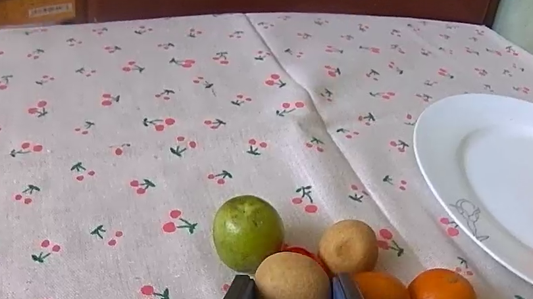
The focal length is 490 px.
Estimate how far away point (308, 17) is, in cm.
42.5
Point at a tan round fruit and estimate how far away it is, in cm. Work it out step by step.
Pixel: (346, 246)
Edge pixels: (318, 250), (376, 243)
Size in pixels = √((376 - 318)² + (250 - 243)²) = 58 px
Physical size ≈ 2.4 cm
Distance = focal length · physical size / size in pixels = 490 · 2.4 / 58 = 20.3 cm
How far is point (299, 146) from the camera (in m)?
0.27
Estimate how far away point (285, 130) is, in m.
0.28
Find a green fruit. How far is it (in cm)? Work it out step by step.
Pixel: (247, 225)
Edge pixels: (218, 255), (273, 207)
Size in pixels = √((273 - 218)² + (255 - 207)²) = 73 px
Physical size ≈ 2.9 cm
Distance = focal length · physical size / size in pixels = 490 · 2.9 / 73 = 19.5 cm
